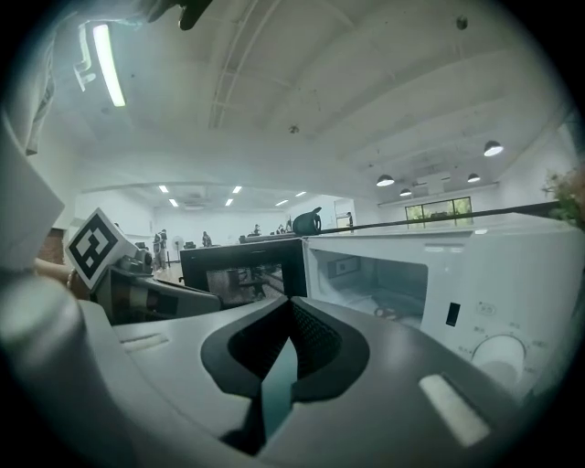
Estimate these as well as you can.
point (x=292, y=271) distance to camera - 0.4m
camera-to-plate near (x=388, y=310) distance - 0.3m
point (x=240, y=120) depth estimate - 2.1m
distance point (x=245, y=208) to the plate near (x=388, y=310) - 4.0m
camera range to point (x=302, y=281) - 0.4m
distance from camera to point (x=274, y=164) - 2.9m
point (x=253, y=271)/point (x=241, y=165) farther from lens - point (x=241, y=165)
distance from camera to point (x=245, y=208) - 3.9m
